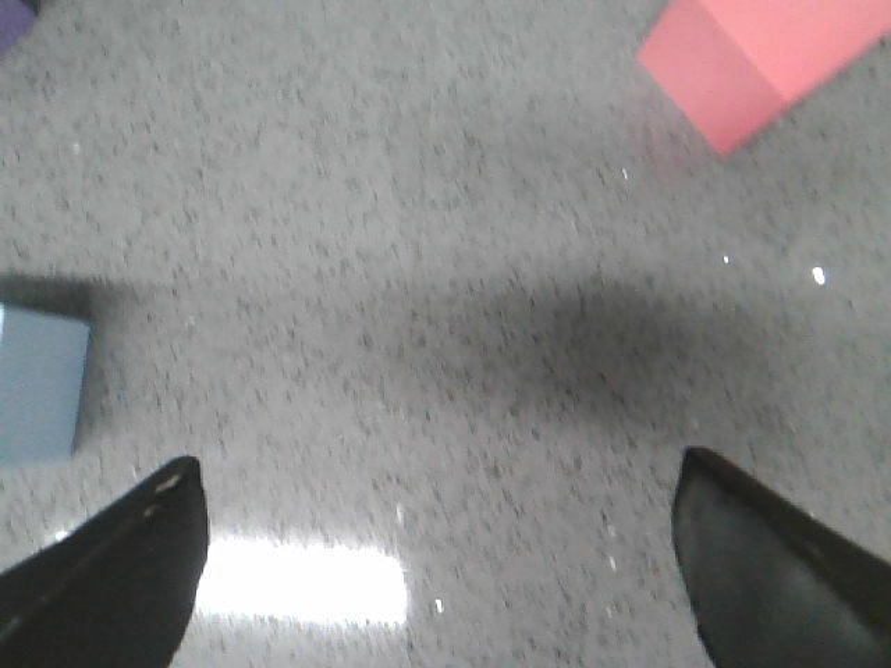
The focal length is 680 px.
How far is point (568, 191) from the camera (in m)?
0.310
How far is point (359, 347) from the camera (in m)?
0.298
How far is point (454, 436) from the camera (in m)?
0.295
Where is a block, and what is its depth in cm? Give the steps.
Location: (42, 347)
Edges: (44, 315), (44, 459)
Span in the image = 459 − 315 = 144 px
True span ≈ 5.7 cm
Depth = focal length × true span / span in the image = 680 × 5.7 / 144 = 26.9 cm
